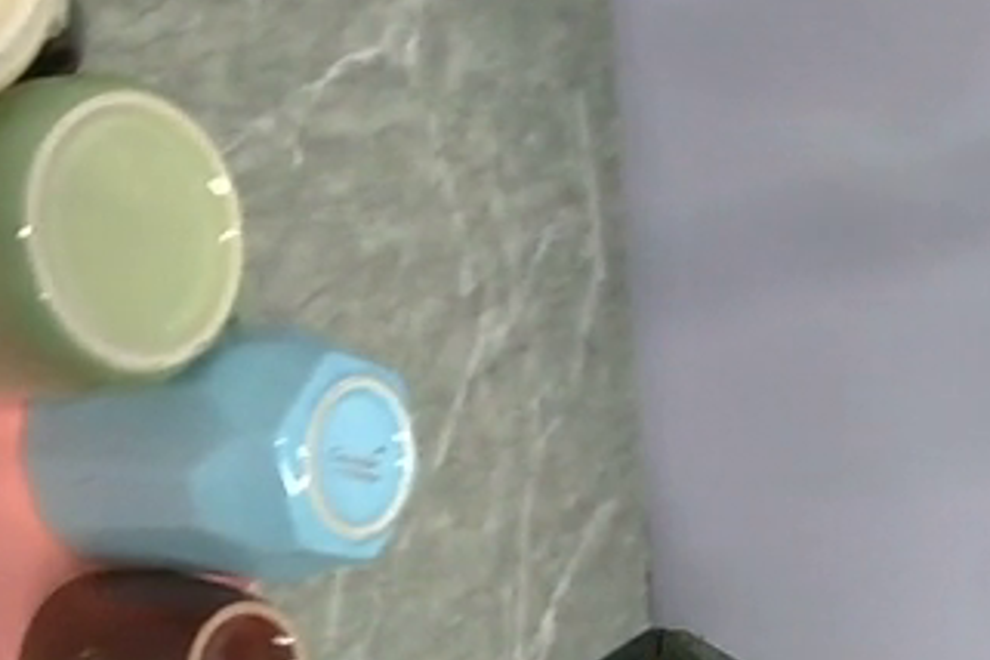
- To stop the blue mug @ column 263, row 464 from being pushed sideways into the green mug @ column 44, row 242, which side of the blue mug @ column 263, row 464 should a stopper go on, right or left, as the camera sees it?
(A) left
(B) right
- A
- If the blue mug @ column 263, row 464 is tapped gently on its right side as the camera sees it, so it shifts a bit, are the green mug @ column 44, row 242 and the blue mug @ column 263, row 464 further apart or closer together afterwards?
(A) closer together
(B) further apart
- A
